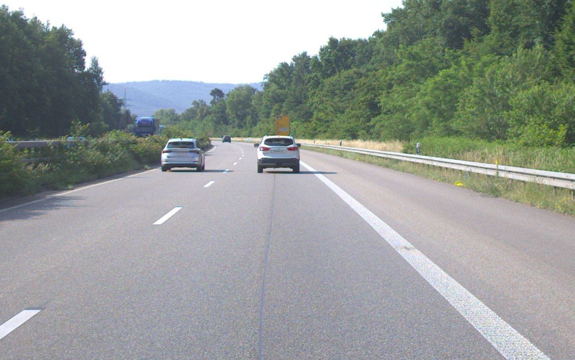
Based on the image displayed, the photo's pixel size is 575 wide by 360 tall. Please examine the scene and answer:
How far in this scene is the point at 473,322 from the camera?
11663 mm

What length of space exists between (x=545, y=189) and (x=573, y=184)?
146cm

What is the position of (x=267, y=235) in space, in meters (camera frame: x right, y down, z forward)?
(-0.31, 0.83, 21.55)

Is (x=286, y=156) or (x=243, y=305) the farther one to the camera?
(x=286, y=156)

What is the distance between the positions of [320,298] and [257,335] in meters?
2.57

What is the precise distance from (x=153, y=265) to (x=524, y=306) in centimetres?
534

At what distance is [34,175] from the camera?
117ft

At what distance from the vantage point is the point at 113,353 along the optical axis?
991cm

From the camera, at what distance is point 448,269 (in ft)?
53.2

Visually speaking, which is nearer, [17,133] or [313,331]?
[313,331]

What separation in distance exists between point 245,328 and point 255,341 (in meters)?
0.77

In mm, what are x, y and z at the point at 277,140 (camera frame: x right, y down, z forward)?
(-413, -1609, 58014)

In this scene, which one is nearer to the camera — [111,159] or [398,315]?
[398,315]

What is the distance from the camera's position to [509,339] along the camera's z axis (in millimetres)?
10590

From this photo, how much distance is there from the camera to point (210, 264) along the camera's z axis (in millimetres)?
16711

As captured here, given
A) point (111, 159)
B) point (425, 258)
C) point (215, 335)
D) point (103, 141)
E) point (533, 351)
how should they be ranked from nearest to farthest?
1. point (533, 351)
2. point (215, 335)
3. point (425, 258)
4. point (111, 159)
5. point (103, 141)

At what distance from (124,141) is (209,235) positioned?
41.4m

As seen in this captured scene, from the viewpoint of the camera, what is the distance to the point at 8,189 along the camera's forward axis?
104 ft

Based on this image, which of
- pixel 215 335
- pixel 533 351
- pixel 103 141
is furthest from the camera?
pixel 103 141

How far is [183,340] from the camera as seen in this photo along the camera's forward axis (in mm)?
10483

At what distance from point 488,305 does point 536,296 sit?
1024 millimetres

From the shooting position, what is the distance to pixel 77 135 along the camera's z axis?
49739 mm

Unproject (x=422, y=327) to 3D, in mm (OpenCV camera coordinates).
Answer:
(1080, 1176, 11284)
